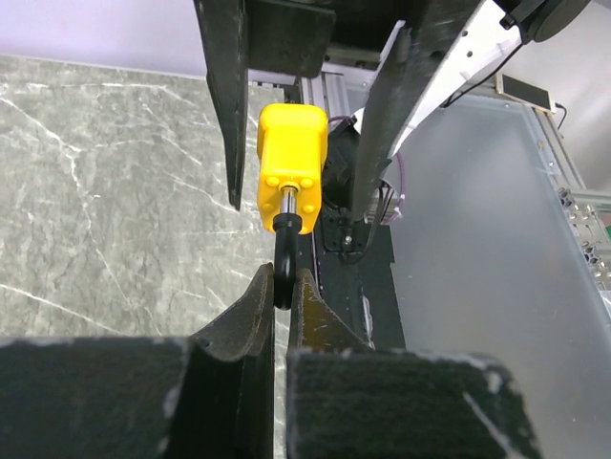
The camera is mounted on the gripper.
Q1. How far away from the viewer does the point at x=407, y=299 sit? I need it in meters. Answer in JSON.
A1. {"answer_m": 0.553}

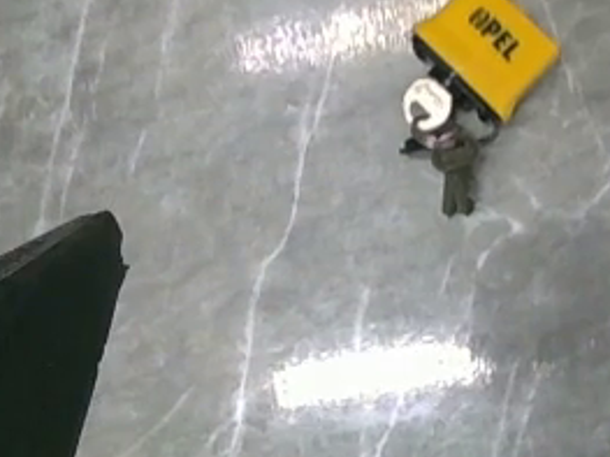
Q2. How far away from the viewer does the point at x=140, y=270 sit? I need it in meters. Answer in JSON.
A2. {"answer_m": 0.393}

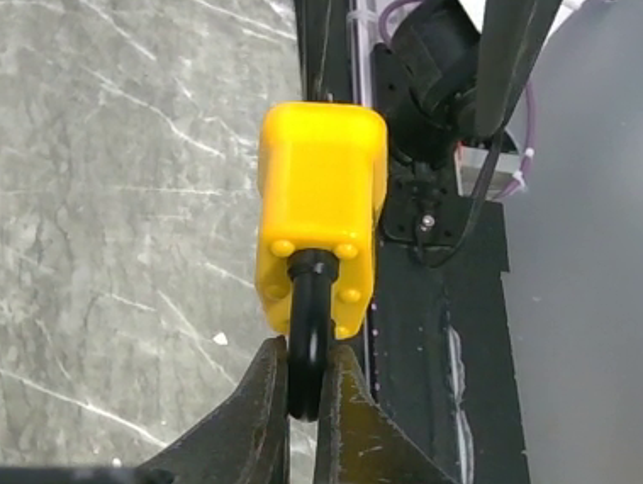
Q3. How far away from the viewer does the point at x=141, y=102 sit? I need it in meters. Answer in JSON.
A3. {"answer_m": 0.534}

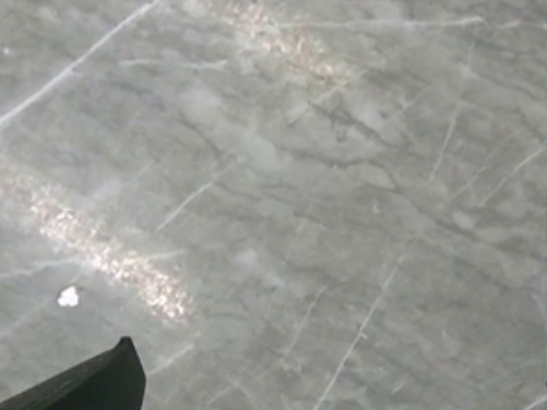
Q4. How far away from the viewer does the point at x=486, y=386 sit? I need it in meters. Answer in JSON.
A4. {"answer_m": 0.288}

